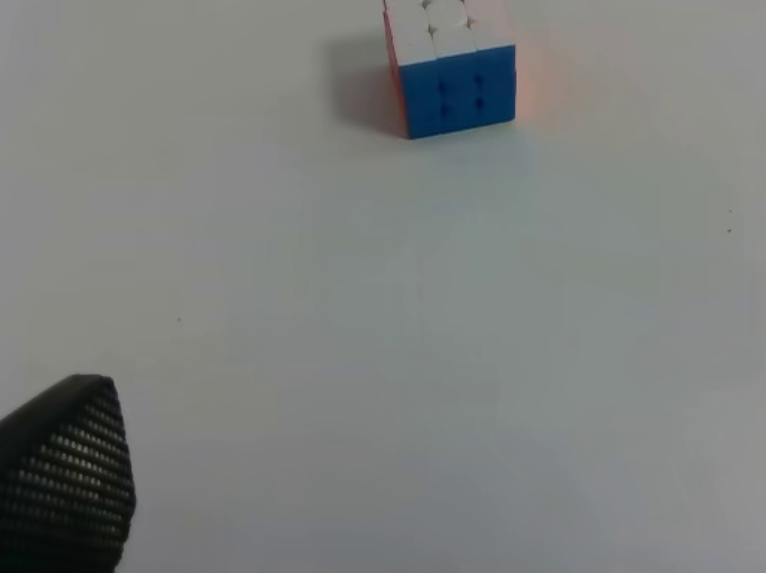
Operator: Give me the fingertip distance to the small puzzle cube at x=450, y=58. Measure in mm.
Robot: Something like 308 mm.
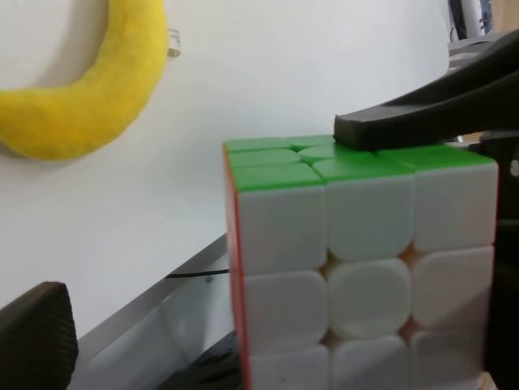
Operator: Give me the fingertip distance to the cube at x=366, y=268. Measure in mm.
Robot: Something like 25 mm.
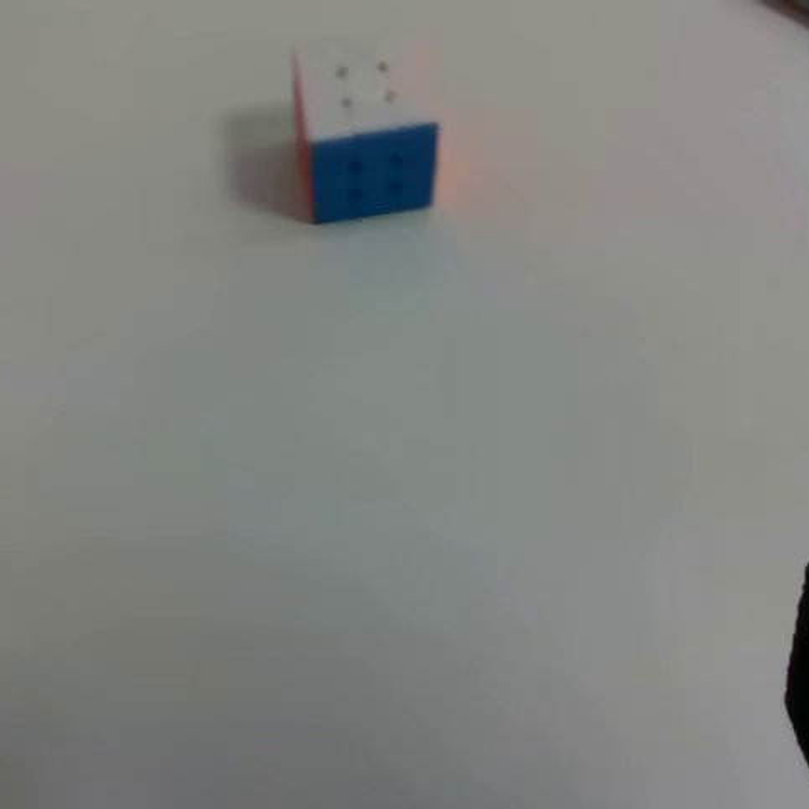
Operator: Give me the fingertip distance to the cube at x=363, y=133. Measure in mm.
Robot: Something like 326 mm.
